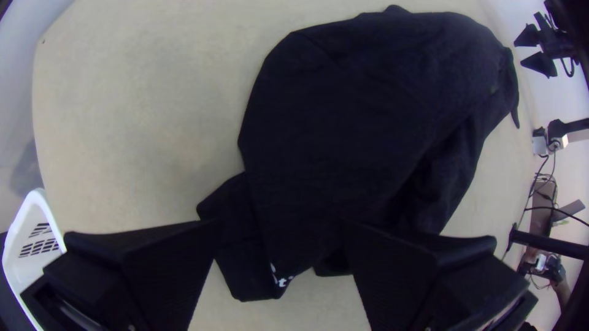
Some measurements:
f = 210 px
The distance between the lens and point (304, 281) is 15.6 cm.
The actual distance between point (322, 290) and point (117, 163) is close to 20.1 cm.
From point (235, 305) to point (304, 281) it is 6.2 cm.
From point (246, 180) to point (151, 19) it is 17.9 cm.
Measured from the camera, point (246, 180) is 13.7 cm away.
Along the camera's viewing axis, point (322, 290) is 15.8 cm out.
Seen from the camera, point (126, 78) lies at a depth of 13.3 cm.
